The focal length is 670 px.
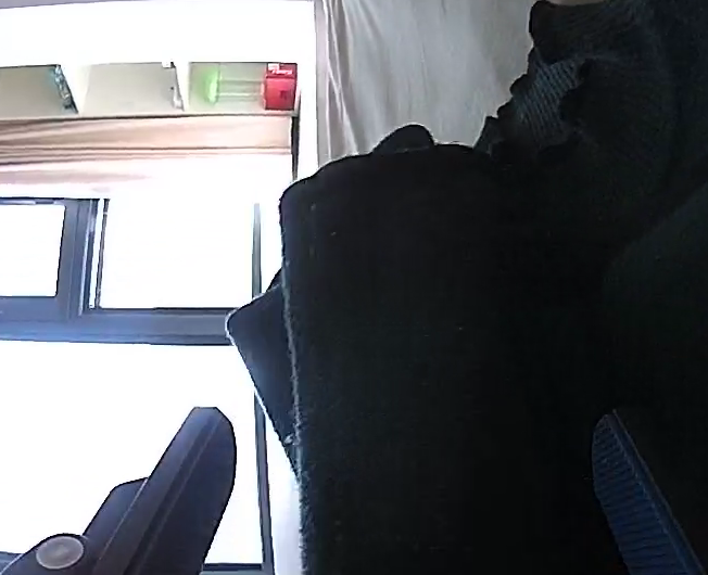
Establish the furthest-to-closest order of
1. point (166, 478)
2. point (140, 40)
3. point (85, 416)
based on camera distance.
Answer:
1. point (85, 416)
2. point (140, 40)
3. point (166, 478)

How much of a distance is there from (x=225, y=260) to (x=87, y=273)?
0.628 metres

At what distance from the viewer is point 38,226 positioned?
2.861 metres

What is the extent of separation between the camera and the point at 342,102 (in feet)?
2.780

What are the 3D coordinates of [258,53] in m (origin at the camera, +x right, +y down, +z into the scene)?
(-0.362, -0.857, 2.356)

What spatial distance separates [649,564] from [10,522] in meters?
3.008

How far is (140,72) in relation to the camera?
8.542 ft

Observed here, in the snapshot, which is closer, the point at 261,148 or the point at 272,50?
the point at 272,50

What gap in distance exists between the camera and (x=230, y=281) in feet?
9.560

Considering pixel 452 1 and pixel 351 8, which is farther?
pixel 351 8

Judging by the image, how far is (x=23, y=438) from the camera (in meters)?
2.596

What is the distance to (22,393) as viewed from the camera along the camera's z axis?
2647mm

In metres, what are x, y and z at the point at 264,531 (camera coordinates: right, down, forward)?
(-0.368, 0.972, 2.539)

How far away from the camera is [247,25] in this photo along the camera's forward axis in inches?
86.71

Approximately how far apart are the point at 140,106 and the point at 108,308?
89.0 centimetres

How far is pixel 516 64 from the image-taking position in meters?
0.282

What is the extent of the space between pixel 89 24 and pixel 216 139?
0.830 m

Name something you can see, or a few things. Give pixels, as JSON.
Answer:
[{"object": "bright window", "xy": [81, 370]}, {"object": "garment", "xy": [429, 414]}]
